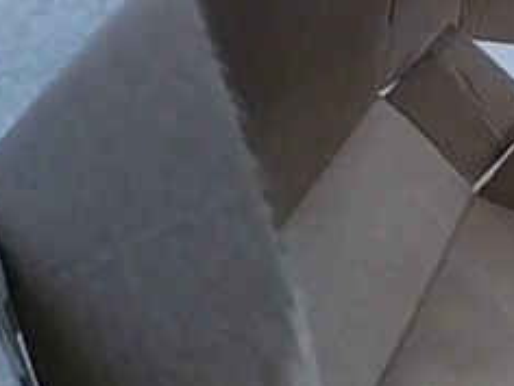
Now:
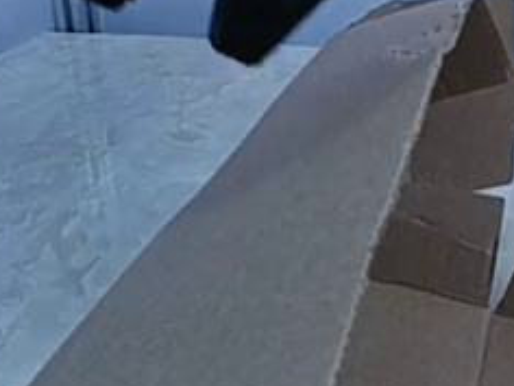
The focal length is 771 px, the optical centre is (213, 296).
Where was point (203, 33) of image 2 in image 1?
out of view
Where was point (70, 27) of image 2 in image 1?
out of view
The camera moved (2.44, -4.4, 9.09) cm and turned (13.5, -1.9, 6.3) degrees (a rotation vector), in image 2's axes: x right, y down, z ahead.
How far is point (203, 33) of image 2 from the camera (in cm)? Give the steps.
Match in image 1: out of view, so can't triangulate
Depth by eye ≈ 63.4 cm
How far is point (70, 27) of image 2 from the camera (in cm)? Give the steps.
Match in image 1: out of view, so can't triangulate
Depth by eye ≈ 67.8 cm
